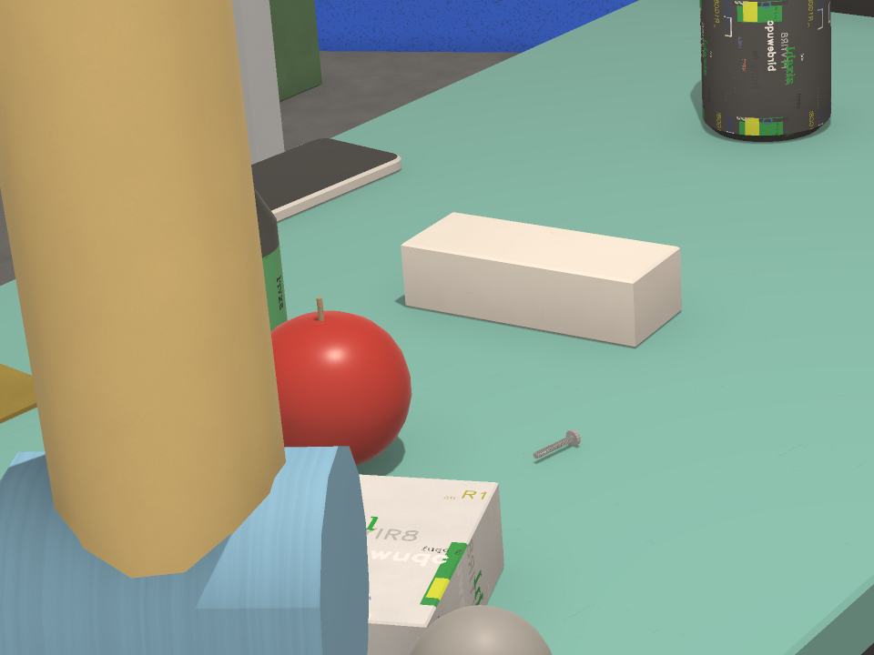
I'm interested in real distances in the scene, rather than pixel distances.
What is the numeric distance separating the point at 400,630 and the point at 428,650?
32 mm

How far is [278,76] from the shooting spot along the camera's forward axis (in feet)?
13.018

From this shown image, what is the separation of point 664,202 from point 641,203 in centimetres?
1.3

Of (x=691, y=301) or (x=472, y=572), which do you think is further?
(x=691, y=301)

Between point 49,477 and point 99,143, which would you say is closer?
point 99,143

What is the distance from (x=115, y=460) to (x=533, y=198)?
27.16 inches

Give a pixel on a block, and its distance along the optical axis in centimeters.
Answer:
(543, 278), 108.2 centimeters

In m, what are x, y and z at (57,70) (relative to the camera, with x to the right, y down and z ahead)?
(-0.093, -0.063, 0.553)

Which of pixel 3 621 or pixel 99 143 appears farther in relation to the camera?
pixel 3 621

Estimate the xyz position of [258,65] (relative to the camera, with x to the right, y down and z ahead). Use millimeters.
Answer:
(-177, -259, 2234)

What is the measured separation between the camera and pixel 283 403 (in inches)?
36.99

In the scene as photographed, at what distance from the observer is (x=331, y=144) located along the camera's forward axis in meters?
1.355

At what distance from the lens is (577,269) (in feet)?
3.519

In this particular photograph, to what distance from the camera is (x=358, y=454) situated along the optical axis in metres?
0.951

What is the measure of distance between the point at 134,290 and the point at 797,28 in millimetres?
790

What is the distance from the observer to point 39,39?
1.809 feet

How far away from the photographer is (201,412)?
0.598 meters

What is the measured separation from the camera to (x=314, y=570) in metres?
0.610
